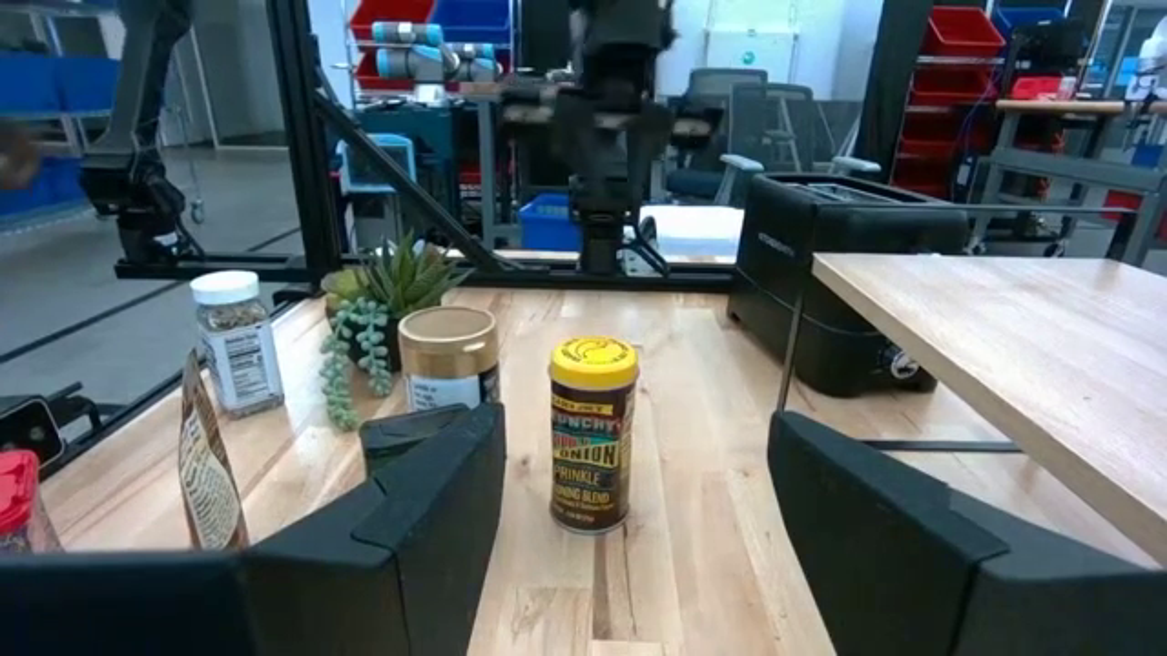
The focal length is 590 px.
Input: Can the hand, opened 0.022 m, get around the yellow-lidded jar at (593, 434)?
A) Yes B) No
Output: B
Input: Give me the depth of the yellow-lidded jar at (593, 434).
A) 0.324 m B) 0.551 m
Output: A
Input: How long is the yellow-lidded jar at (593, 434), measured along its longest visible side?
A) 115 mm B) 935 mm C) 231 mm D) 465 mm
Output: A
